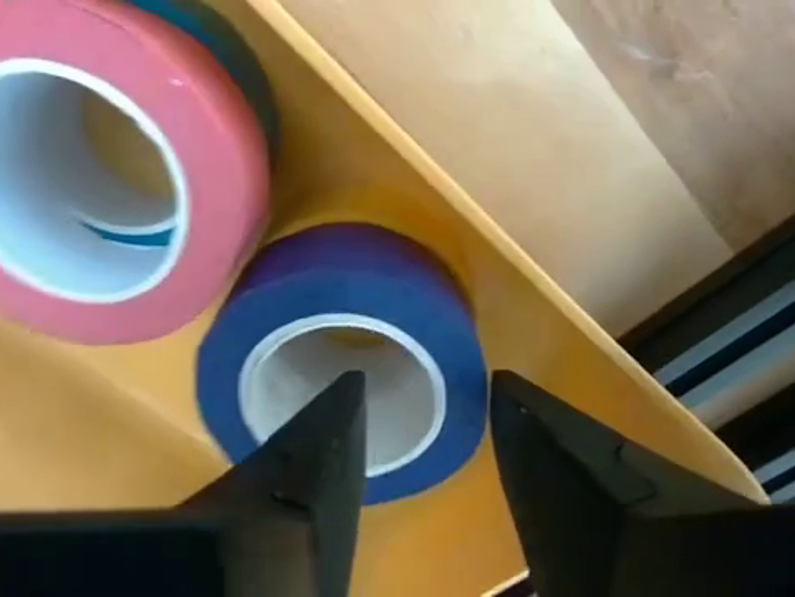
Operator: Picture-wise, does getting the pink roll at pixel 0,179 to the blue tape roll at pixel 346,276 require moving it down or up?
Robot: Down
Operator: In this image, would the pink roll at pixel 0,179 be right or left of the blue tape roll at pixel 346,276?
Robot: Left
